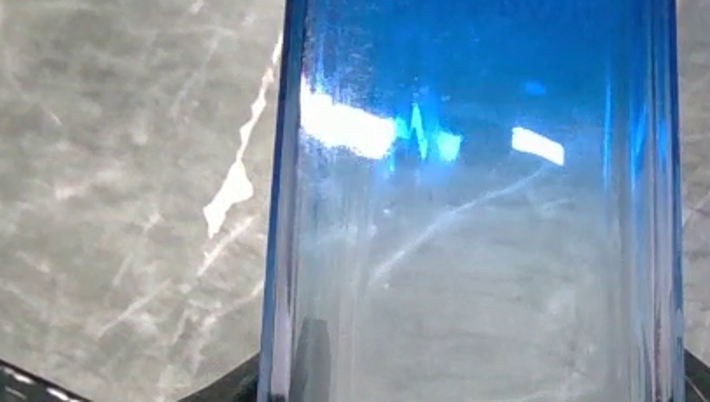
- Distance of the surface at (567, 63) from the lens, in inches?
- 4.4 inches
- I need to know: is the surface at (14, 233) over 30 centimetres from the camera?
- Yes
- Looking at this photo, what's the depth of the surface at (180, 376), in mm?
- 400 millimetres
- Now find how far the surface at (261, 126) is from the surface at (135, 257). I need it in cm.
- 9.3 centimetres
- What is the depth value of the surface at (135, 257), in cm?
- 41.3 centimetres
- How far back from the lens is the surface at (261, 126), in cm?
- 39.6 centimetres
